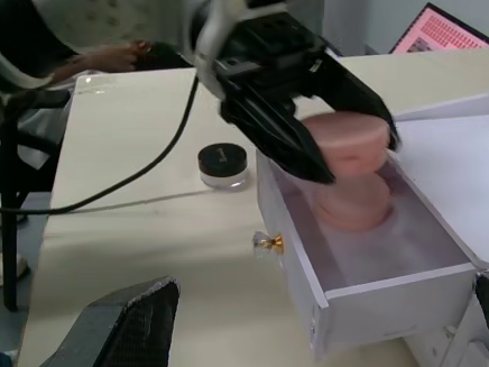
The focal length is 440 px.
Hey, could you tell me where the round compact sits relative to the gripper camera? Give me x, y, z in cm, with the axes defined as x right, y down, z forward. (-7.2, -9.4, 47.3)
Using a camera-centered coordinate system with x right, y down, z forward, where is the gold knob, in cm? (-1.7, -0.4, 28.5)
